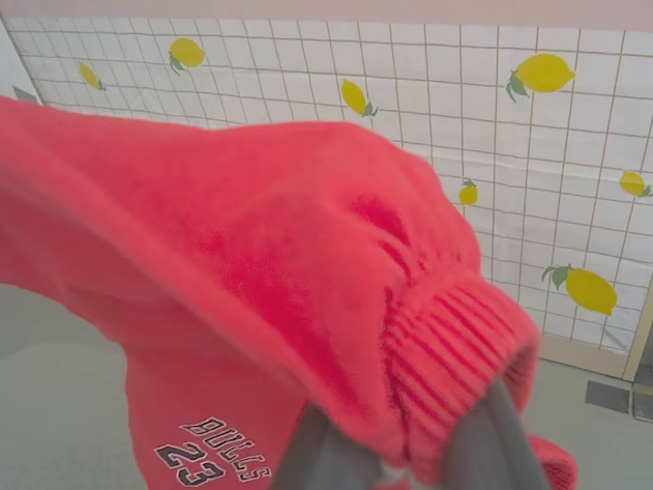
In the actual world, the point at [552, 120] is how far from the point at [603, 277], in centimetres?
Just about 27 centimetres.
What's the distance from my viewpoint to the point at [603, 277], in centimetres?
Looks like 74 centimetres.
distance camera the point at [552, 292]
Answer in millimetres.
Its depth is about 813 millimetres.
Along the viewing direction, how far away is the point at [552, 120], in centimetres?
About 64 centimetres from the camera.
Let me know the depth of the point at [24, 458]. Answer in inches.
Close to 22 inches.
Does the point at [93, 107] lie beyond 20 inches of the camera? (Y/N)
Y
